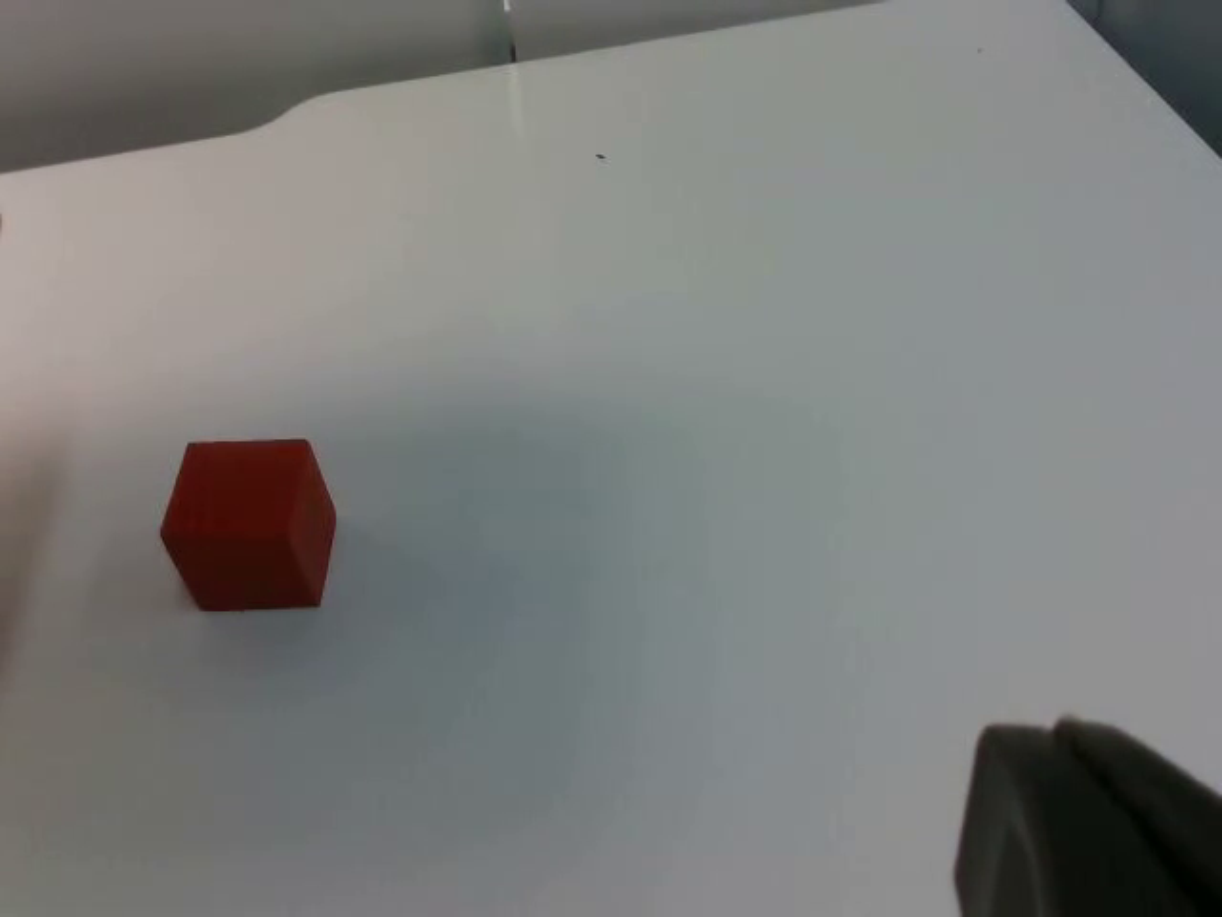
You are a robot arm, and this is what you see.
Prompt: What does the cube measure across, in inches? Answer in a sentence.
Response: The width across the cube works out to 2.9 inches.

